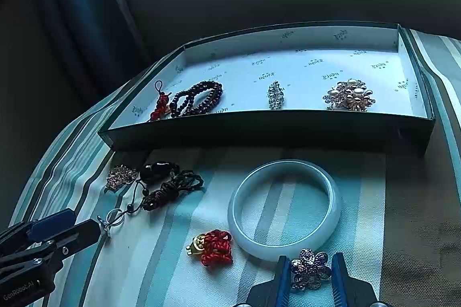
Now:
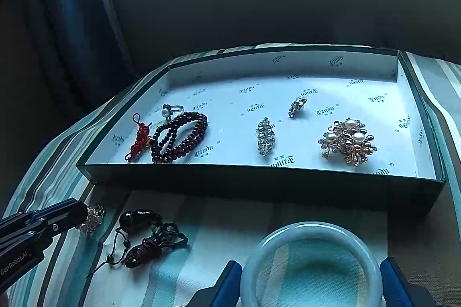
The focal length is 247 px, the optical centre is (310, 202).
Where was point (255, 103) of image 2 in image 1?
[266, 72]
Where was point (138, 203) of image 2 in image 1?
[158, 158]
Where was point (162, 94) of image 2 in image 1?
[178, 71]
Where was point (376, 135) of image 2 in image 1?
[374, 91]
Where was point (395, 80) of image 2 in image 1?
[396, 51]
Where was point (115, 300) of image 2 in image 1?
[130, 243]
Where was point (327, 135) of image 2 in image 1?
[330, 92]
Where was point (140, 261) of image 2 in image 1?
[157, 204]
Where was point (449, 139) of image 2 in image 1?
[447, 99]
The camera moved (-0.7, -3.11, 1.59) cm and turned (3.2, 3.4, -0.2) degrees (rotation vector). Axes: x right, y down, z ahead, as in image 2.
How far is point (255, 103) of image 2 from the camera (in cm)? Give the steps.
In image 1: (266, 72)
Lens distortion: too large to triangulate
Estimated depth: about 24.2 cm
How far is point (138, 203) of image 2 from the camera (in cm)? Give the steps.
In image 1: (158, 158)
Lens distortion: too large to triangulate
Estimated depth: about 17.4 cm
